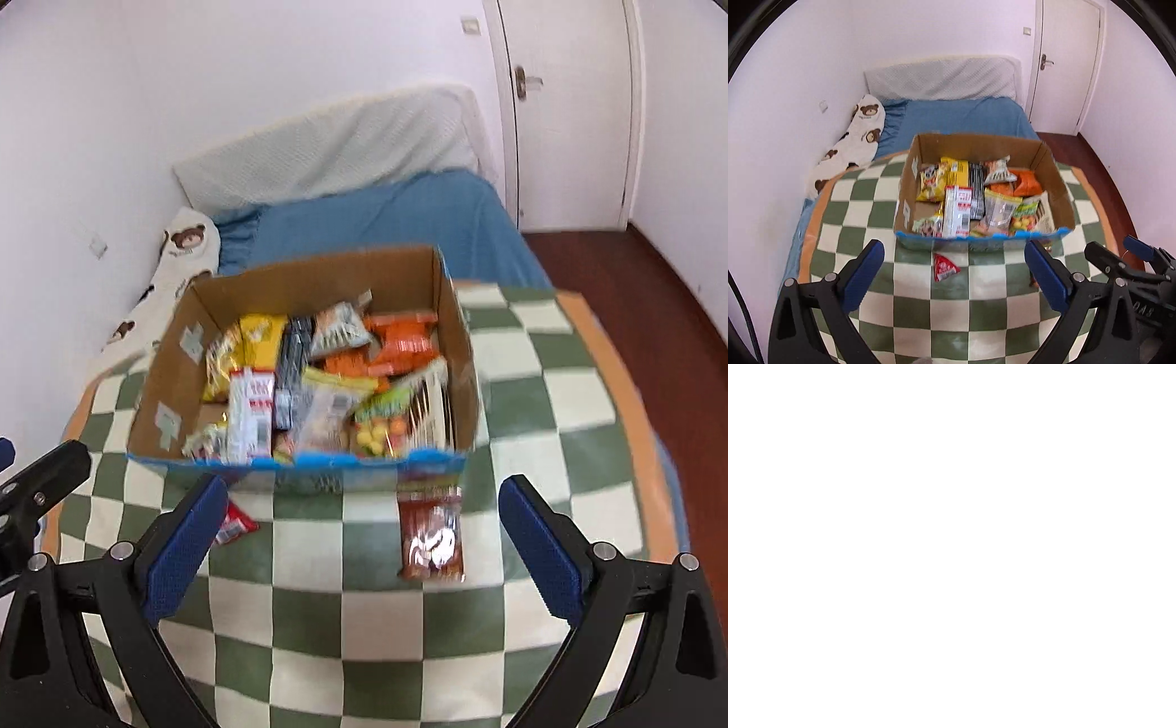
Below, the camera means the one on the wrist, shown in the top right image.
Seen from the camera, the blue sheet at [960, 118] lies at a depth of 126 centimeters.
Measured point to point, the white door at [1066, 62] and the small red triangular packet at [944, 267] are 204 centimeters apart.
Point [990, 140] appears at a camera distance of 40 centimeters.
